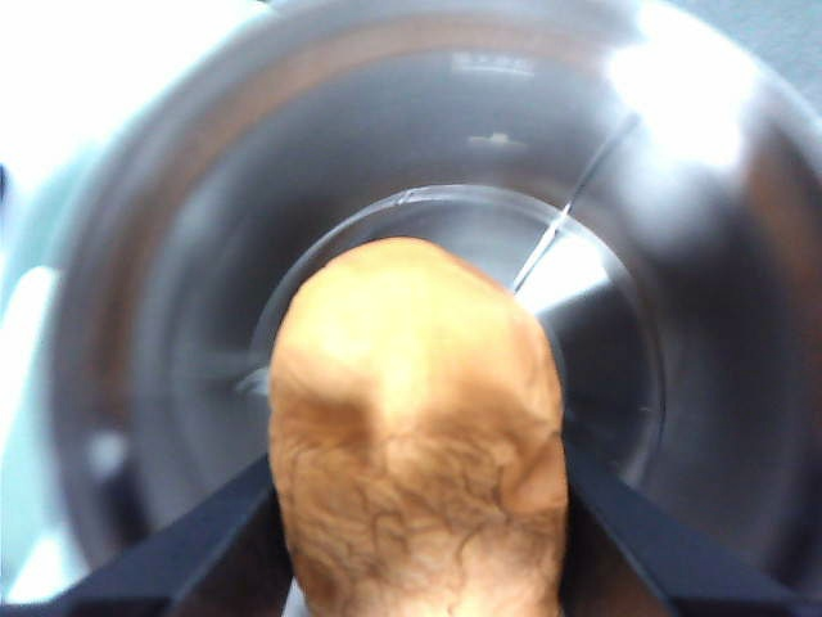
How far are the tips of the gripper jaws from the potato at pixel 418,450? A rough figure will do. -> Distance from the fingertips to the potato at pixel 418,450: 0.05 meters.
